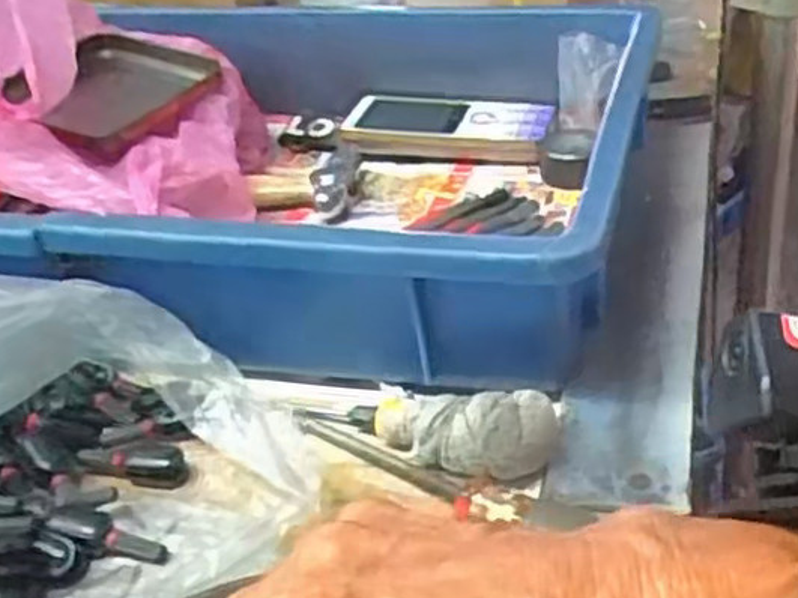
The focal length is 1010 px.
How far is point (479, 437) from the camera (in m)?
0.355
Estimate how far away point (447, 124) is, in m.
0.590
